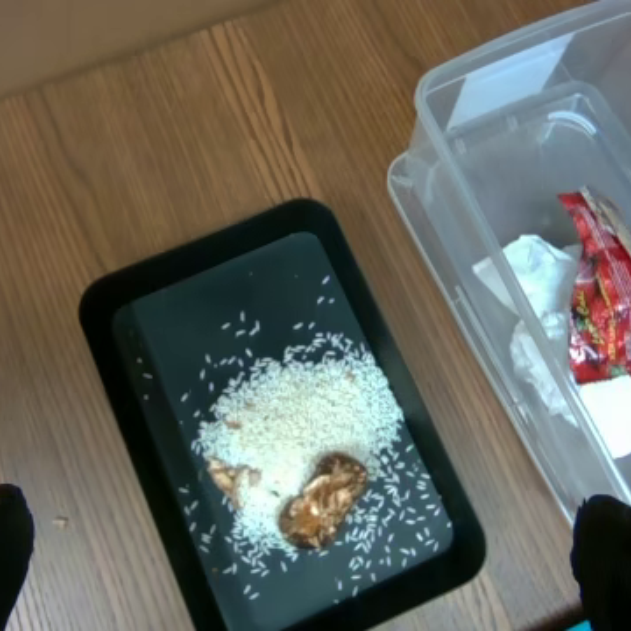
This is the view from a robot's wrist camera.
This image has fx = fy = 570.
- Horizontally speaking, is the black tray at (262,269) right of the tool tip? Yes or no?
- no
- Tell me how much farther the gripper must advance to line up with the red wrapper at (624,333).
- 24.8 centimetres
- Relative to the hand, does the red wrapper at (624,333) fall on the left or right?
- right
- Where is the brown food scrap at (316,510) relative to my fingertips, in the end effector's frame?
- right by 0.7 centimetres, down by 21.1 centimetres and forward by 21.4 centimetres
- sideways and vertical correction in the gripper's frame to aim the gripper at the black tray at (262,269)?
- left by 3.2 centimetres and down by 8.1 centimetres
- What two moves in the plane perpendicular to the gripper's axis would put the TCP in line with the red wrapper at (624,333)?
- right by 20.3 centimetres and down by 9.5 centimetres
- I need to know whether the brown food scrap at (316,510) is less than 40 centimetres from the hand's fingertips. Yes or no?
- yes
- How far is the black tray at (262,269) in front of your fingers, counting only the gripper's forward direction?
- 32.5 centimetres
